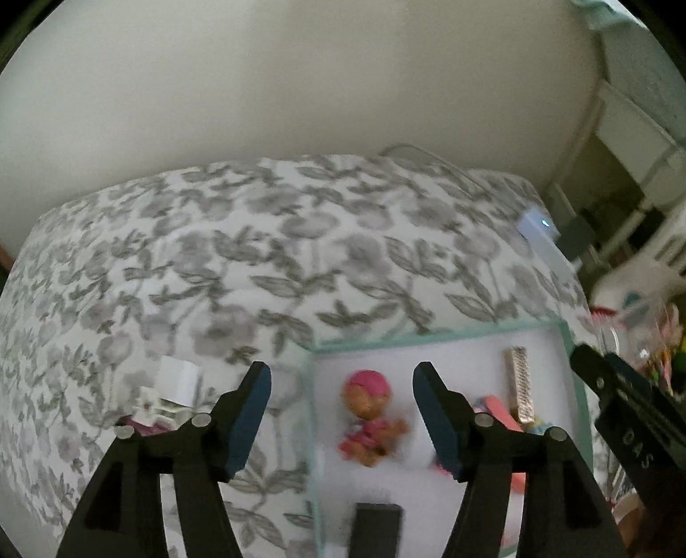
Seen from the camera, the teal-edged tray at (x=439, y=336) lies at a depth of 23.0 centimetres.
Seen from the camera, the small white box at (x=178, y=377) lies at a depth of 20.4 centimetres.
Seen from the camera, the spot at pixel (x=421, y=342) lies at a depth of 23.3 centimetres.
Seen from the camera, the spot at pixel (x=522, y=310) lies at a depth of 27.4 centimetres.
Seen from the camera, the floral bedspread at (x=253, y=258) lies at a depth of 30.2 centimetres.
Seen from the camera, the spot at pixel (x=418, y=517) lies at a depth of 16.3 centimetres.
